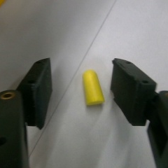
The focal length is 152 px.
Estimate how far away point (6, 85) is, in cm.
10.7
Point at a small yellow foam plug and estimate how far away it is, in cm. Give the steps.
Pixel: (93, 87)
Endpoints: (90, 69), (95, 105)
Size in pixels = sqrt((95 - 90)^2 + (105 - 69)^2) = 36 px
Actual size ≈ 2.5 cm
Distance = focal length * actual size / size in pixels = 152 * 2.5 / 36 = 10.6 cm
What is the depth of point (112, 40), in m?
0.122
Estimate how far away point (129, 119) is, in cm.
7.8
